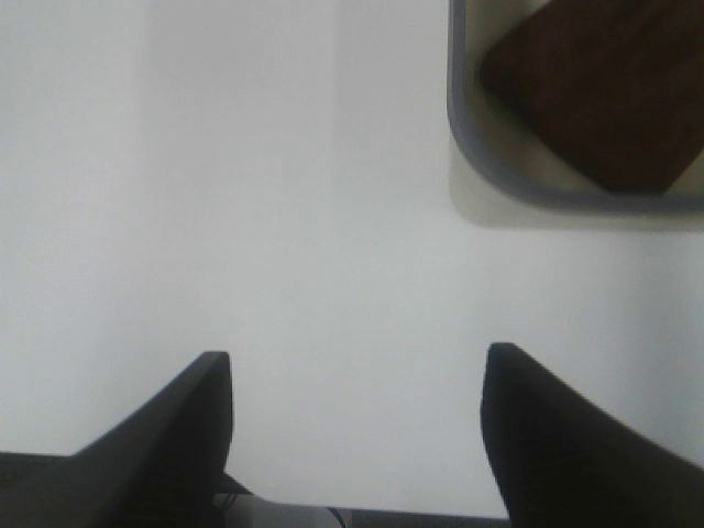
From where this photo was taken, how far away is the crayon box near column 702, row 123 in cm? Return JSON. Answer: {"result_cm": null}
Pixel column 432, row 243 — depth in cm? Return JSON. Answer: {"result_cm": 42.0}
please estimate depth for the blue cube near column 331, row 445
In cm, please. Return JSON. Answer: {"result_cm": null}
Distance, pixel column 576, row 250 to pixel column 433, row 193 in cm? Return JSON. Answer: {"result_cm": 11.3}
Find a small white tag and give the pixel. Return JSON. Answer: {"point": null}
